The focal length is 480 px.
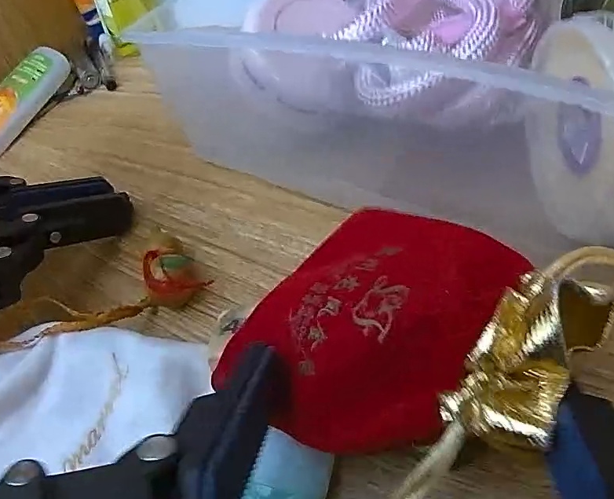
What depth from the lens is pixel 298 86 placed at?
13.7 centimetres

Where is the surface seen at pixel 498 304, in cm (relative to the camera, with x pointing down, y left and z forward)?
(1.2, -4.0, 9.7)

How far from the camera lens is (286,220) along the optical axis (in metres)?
0.188

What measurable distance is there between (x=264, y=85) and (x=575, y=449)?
0.131 m

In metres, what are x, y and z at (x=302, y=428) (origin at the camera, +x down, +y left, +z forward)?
(0.041, 0.002, 0.107)

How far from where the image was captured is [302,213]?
188 millimetres

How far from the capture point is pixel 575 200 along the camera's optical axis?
105mm

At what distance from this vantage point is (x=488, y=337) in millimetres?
93

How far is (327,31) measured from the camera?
17.9 cm

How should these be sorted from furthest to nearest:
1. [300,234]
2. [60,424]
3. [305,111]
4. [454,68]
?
[300,234] > [305,111] > [60,424] > [454,68]

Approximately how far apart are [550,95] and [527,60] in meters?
0.064

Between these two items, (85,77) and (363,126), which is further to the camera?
(85,77)

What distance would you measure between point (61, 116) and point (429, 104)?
0.307 meters

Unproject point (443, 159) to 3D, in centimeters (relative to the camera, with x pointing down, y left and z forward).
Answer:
(-2.5, -3.6, 12.5)

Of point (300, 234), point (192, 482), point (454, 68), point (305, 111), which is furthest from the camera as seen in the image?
point (300, 234)

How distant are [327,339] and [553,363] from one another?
0.048 m

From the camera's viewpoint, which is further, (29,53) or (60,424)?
(29,53)

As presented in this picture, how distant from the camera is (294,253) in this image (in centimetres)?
17.7

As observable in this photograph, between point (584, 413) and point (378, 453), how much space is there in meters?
0.062

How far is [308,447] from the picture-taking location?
118 millimetres

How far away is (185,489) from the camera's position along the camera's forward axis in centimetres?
7.1

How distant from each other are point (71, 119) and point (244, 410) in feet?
0.983

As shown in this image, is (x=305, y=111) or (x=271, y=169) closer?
(x=305, y=111)
